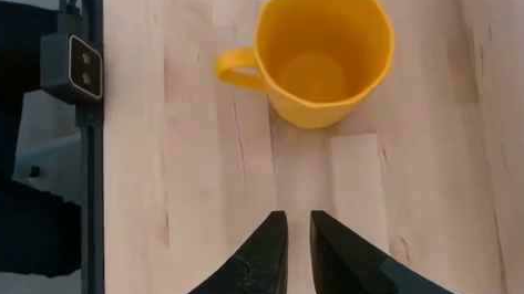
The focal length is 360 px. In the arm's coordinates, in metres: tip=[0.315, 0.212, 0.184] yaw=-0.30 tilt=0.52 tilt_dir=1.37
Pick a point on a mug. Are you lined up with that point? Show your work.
Mug: pixel (318, 55)
Spot straight below the gripper: (294, 221)
Offset right in the picture ≈ 0.022 m
Offset up in the picture ≈ 0.145 m
Picture right, in the arm's axes = (cos(yaw), sin(yaw)) = (cos(-0.30), sin(-0.30)) = (0.955, -0.296)
Picture up, in the arm's axes = (-sin(yaw), cos(yaw)) = (0.296, 0.955)
Move = offset right × picture right + offset up × picture up = 0.022 × (0.955, -0.296) + 0.145 × (0.296, 0.955) = (0.064, 0.132) m
Goal = tip + move = (0.315, 0.212) + (0.064, 0.132) = (0.379, 0.344) m
Distance to move = √(0.064² + 0.132²) = 0.147 m
Lined up (within 0.02 m)? 0.147 ≥ 0.02, so no
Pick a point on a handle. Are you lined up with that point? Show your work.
Handle: pixel (237, 59)
Spot straight below the gripper: (294, 221)
Offset right in the picture ≈ -0.038 m
Offset up in the picture ≈ 0.109 m
Picture right, in the arm's axes = (cos(yaw), sin(yaw)) = (cos(-0.30), sin(-0.30)) = (0.955, -0.296)
Picture up, in the arm's axes = (-sin(yaw), cos(yaw)) = (0.296, 0.955)
Move = offset right × picture right + offset up × picture up = -0.038 × (0.955, -0.296) + 0.109 × (0.296, 0.955) = (-0.004, 0.115) m
Goal = tip + move = (0.315, 0.212) + (-0.004, 0.115) = (0.311, 0.327) m
Distance to move = √((-0.004)² + 0.115²) = 0.115 m
Lined up (within 0.02 m)? 0.115 ≥ 0.02, so no
